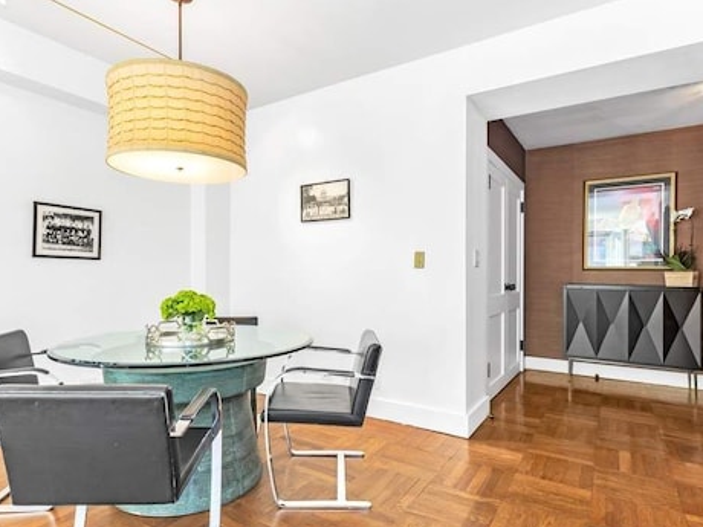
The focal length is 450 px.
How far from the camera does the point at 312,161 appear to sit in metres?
3.74

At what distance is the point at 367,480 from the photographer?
7.72 ft

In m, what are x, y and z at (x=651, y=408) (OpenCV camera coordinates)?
(2.40, 1.17, 3.77)

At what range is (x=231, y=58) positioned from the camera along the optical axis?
125 inches

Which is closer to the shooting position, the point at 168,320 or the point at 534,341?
the point at 168,320

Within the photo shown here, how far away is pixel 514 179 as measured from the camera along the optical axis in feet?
15.3

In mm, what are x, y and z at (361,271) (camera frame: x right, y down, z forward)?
(69, 62, 3505)

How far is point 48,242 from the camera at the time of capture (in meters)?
3.02

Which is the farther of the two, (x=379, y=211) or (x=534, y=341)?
(x=534, y=341)

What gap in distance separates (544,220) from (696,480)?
3.12 meters

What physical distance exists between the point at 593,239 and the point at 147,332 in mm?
4456

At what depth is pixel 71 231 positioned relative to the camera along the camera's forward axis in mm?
3158

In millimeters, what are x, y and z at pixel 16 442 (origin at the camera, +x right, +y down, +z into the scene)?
(-989, 527, 1260)

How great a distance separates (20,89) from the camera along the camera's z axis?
114 inches

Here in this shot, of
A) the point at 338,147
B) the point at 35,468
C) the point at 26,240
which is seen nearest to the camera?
the point at 35,468

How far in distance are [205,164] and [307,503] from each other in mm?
1635

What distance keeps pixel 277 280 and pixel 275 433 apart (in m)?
1.35

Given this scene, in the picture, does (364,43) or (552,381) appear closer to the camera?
(364,43)

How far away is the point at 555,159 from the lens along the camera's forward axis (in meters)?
5.07

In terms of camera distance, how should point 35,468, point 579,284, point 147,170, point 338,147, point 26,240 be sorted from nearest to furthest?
point 35,468
point 147,170
point 26,240
point 338,147
point 579,284

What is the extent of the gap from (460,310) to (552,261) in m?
2.47

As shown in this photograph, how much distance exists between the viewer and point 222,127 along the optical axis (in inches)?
73.7

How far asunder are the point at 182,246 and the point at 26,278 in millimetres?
1287
